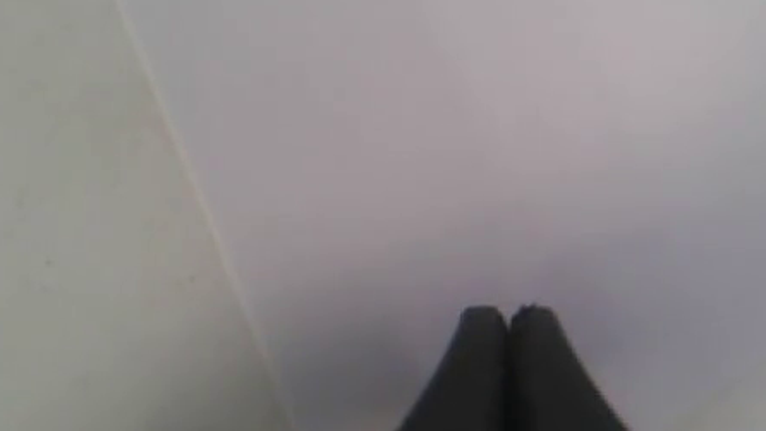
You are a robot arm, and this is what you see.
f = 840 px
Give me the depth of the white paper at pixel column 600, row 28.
5.8 in.

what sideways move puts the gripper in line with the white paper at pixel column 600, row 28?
Right by 0.7 in.

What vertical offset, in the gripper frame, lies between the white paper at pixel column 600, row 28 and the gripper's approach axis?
Up by 1.5 in.

